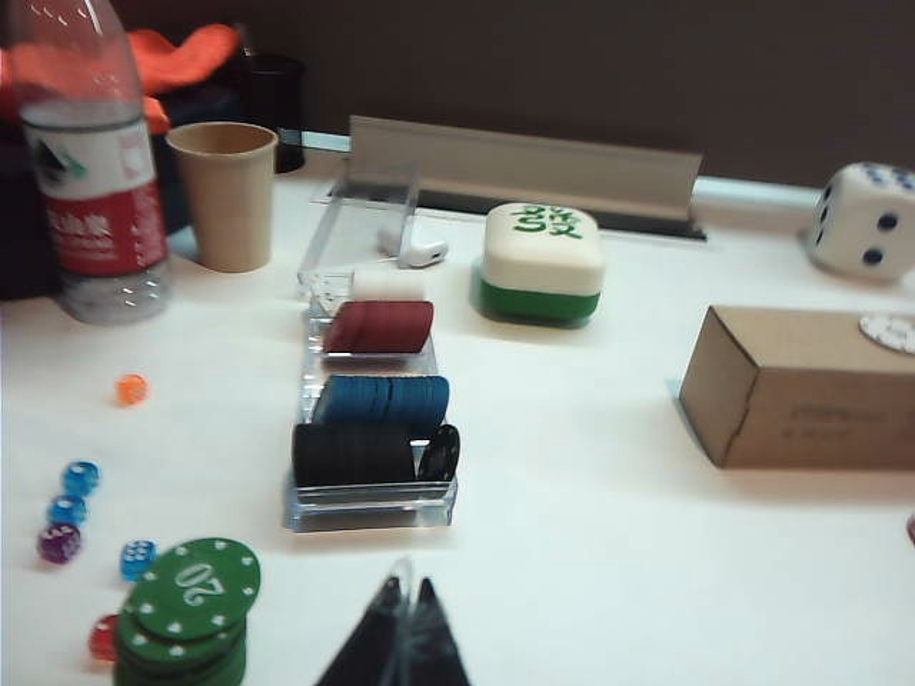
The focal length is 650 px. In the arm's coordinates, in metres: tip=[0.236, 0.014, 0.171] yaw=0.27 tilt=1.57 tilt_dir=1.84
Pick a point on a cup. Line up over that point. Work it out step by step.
Cup: pixel (228, 193)
Spot straight below the gripper: below the image
Gap right in the image ≈ -0.156 m
Gap up in the image ≈ 0.376 m
Image right, in the arm's axes = (cos(yaw), sin(yaw)) = (cos(0.27), sin(0.27)) = (0.964, 0.267)
Image up, in the arm's axes = (-sin(yaw), cos(yaw)) = (-0.267, 0.964)
Move = gap right × image right + gap up × image up = -0.156 × (0.964, 0.267) + 0.376 × (-0.267, 0.964) = (-0.251, 0.321) m
Goal = tip + move = (0.236, 0.014) + (-0.251, 0.321) = (-0.015, 0.335) m
Length of the move = √((-0.251)² + 0.321²) = 0.407 m
Lined up already (within 0.02 m)? 0.407 ≥ 0.02, so no
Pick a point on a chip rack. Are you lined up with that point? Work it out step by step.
Chip rack: pixel (373, 428)
Spot straight below the gripper: below the image
Gap right in the image ≈ -0.029 m
Gap up in the image ≈ 0.177 m
Image right, in the arm's axes = (cos(yaw), sin(yaw)) = (cos(0.27), sin(0.27)) = (0.964, 0.267)
Image up, in the arm's axes = (-sin(yaw), cos(yaw)) = (-0.267, 0.964)
Move = gap right × image right + gap up × image up = -0.029 × (0.964, 0.267) + 0.177 × (-0.267, 0.964) = (-0.075, 0.163) m
Goal = tip + move = (0.236, 0.014) + (-0.075, 0.163) = (0.161, 0.177) m
Length of the move = √((-0.075)² + 0.163²) = 0.179 m
Lined up (within 0.02 m)? 0.179 ≥ 0.02, so no
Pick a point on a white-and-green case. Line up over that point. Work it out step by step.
White-and-green case: pixel (541, 262)
Spot straight below the gripper: below the image
Gap right in the image ≈ 0.059 m
Gap up in the image ≈ 0.342 m
Image right, in the arm's axes = (cos(yaw), sin(yaw)) = (cos(0.27), sin(0.27)) = (0.964, 0.267)
Image up, in the arm's axes = (-sin(yaw), cos(yaw)) = (-0.267, 0.964)
Move = gap right × image right + gap up × image up = 0.059 × (0.964, 0.267) + 0.342 × (-0.267, 0.964) = (-0.034, 0.345) m
Goal = tip + move = (0.236, 0.014) + (-0.034, 0.345) = (0.202, 0.359) m
Length of the move = √((-0.034)² + 0.345²) = 0.347 m
Lined up already (within 0.02 m)? 0.347 ≥ 0.02, so no
